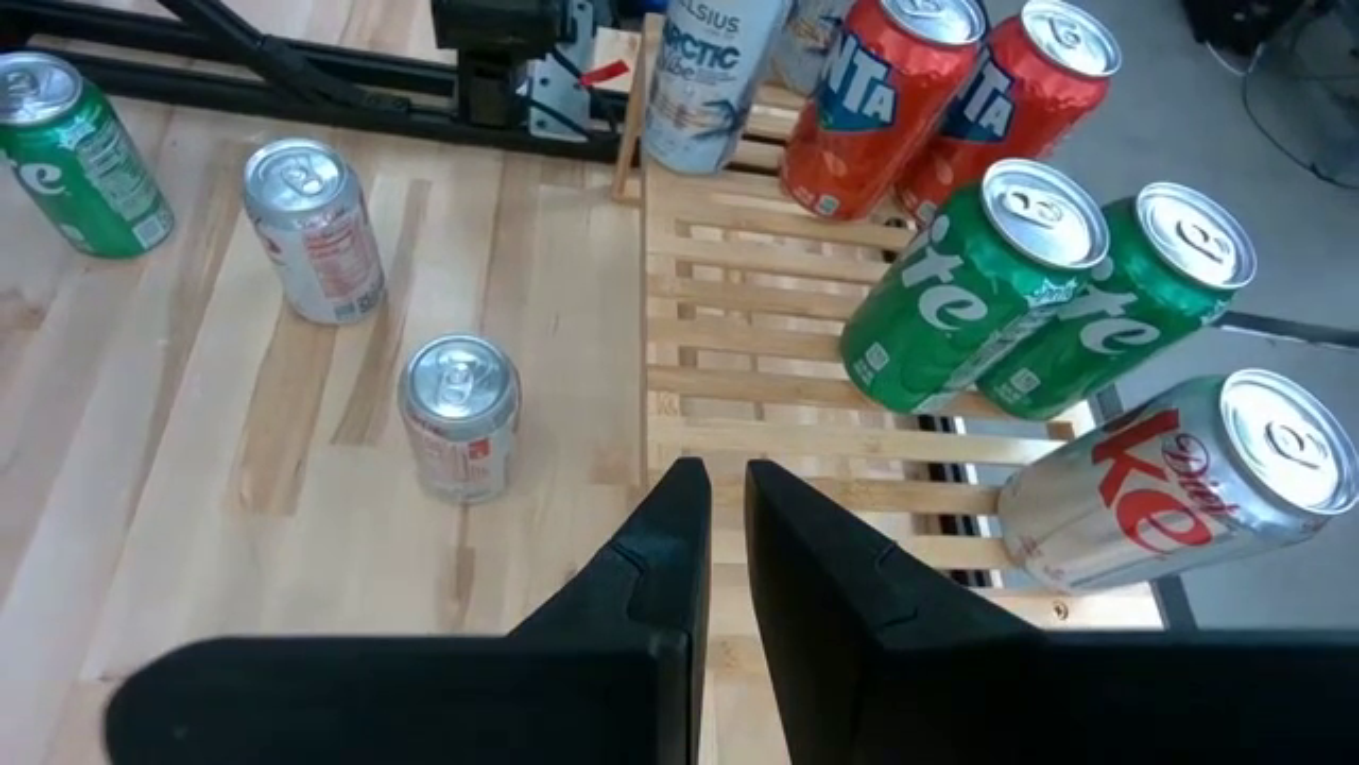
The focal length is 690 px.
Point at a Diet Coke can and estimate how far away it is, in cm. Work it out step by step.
Position in the image: (1211, 479)
Endpoints: (1156, 397), (1197, 564)
Size in the image = √((1197 − 1156)² + (564 − 397)²) = 172 px
Real size ≈ 6.3 cm
Depth = focal length × real size ÷ size in the image = 690 × 6.3 ÷ 172 = 25.3 cm
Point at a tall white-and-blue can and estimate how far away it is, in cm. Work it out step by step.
Position in the image: (714, 56)
Endpoints: (656, 69), (755, 91)
Size in the image = √((755 − 656)² + (91 − 69)²) = 101 px
Real size ≈ 5.1 cm
Depth = focal length × real size ÷ size in the image = 690 × 5.1 ÷ 101 = 34.8 cm
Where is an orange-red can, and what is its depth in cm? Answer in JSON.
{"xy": [903, 54], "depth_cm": 30.8}
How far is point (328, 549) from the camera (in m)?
0.419
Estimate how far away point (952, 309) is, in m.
0.277
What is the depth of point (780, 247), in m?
0.391
